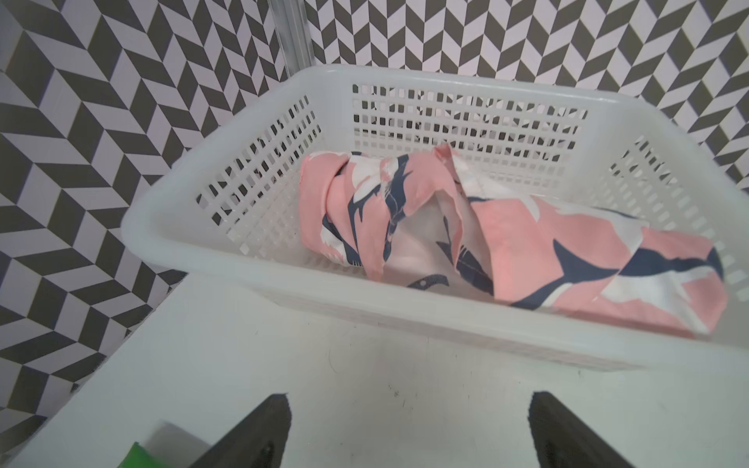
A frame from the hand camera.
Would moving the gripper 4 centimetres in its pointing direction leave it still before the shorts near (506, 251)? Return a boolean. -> True
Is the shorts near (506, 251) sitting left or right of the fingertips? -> Right.
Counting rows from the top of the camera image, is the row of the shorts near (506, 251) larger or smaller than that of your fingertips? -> Smaller.
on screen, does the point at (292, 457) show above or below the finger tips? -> Below.
